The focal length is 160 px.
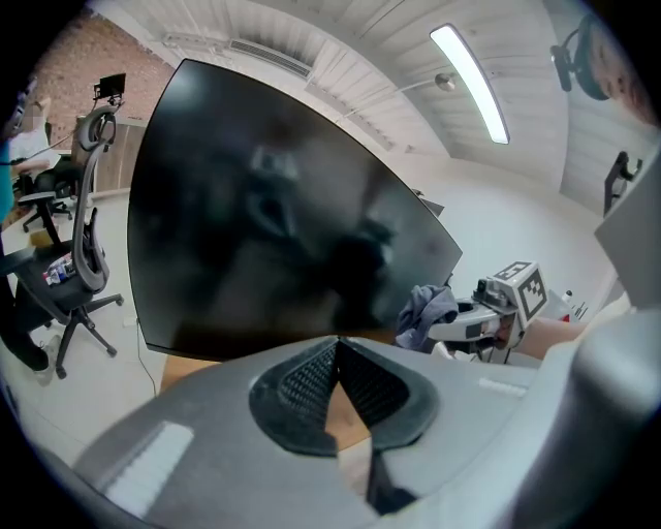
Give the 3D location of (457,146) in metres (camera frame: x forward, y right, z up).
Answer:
(1.729, 1.981, 1.840)

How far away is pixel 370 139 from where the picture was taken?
3.414m

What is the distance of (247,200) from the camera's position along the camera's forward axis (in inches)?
4.81

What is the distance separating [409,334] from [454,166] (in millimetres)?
2964

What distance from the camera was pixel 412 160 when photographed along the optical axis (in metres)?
2.592

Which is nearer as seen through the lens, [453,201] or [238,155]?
[238,155]

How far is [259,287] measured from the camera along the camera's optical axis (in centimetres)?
16.1

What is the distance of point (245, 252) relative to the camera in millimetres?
139

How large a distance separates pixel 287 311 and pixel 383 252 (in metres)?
0.155

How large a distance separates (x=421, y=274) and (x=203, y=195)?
14.12 inches

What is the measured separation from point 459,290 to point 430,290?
201.0 cm

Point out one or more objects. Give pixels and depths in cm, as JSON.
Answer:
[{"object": "cloth", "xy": [423, 310], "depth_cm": 17.0}]

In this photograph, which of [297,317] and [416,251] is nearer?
[297,317]

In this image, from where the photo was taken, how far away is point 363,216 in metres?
0.179

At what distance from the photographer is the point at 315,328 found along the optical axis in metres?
0.219

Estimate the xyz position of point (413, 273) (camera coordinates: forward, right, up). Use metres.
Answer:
(0.278, 0.156, -0.022)

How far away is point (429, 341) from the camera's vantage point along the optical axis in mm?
177

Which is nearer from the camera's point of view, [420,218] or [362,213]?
[362,213]
